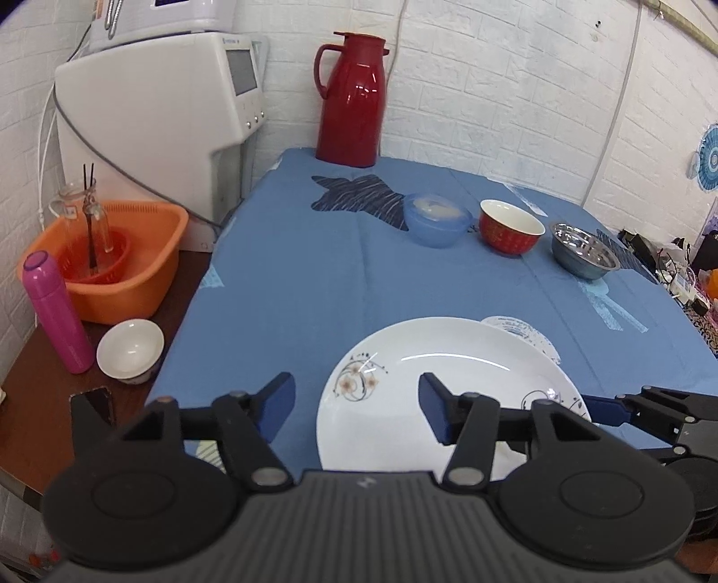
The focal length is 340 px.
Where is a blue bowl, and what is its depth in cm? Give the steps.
Pixel: (438, 220)
Edge pixels: (404, 220), (471, 222)
Span in the image = √((471 - 404)² + (222 - 220)²) = 67 px
Actual span ≈ 9.4 cm
Depth = focal length · actual span / span in the image = 340 · 9.4 / 67 = 47.7 cm
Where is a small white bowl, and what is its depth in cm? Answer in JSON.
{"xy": [130, 350], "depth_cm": 40.7}
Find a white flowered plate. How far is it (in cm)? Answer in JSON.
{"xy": [471, 359], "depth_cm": 23.8}
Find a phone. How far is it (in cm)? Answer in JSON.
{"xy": [92, 408], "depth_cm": 32.4}
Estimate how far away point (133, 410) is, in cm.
35.1
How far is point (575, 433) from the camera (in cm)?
7.5
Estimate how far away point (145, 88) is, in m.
0.411
